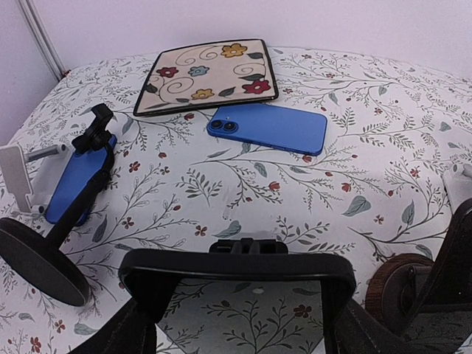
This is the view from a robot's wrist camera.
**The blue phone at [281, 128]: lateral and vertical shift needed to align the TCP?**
Right by 2.1 in; up by 0.4 in

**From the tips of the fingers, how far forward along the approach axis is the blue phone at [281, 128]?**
9.2 in

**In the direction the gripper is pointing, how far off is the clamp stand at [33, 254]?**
1.5 in

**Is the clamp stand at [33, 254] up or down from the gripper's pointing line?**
Down

